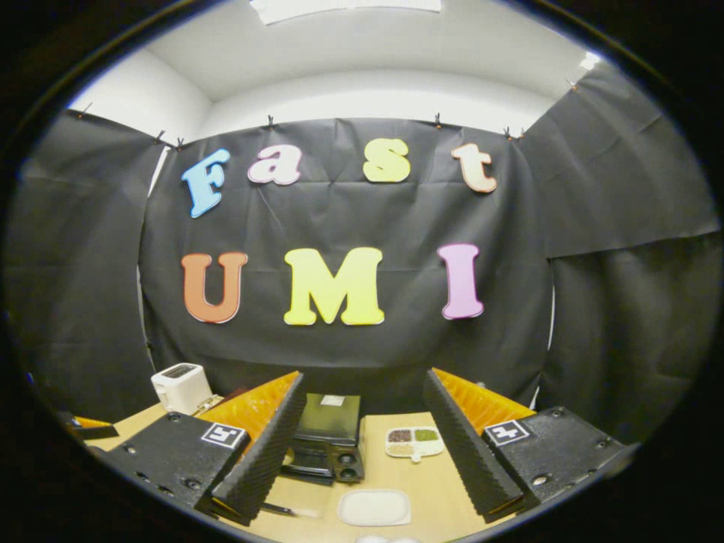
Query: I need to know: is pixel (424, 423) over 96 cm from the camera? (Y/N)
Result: N
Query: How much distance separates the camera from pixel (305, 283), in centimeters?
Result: 83.7 cm
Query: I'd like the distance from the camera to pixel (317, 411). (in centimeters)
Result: 46.1 cm
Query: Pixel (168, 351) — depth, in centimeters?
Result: 75.7 cm
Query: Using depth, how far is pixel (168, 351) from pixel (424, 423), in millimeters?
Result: 1088 mm
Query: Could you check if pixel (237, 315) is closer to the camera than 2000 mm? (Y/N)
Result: Y
